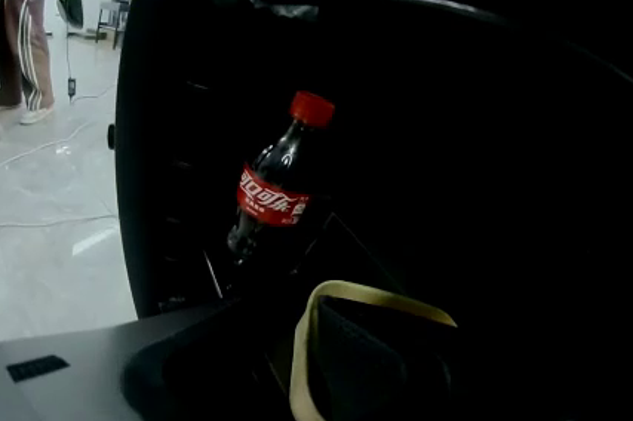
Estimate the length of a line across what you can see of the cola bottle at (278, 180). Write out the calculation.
Physical size ≈ 5.2 cm
Edges: (244, 166), (313, 195)
Size in pixels = sqrt((313 - 244)^2 + (195 - 166)^2) = 75 px
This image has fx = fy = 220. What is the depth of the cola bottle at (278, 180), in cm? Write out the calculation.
Depth = focal length * physical size / size in pixels = 220 * 5.2 / 75 = 15.3 cm
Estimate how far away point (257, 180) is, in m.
0.150
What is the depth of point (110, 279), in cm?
51.2
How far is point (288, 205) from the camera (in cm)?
15.2
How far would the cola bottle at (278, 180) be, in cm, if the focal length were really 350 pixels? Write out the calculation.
Depth = focal length * physical size / size in pixels = 350 * 5.2 / 75 = 24.3 cm
